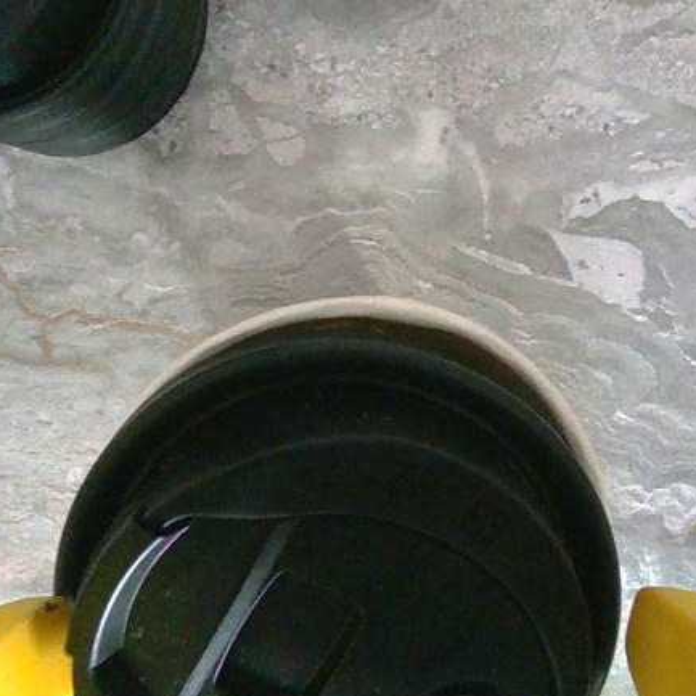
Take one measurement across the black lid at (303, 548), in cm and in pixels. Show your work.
Physical span ≈ 8.4 cm
Opposite edges: (61, 548), (613, 548)
Span in pixels = 613 - 61 = 552 px
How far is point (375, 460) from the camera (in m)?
0.08
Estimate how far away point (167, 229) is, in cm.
20.0
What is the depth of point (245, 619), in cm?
8.4
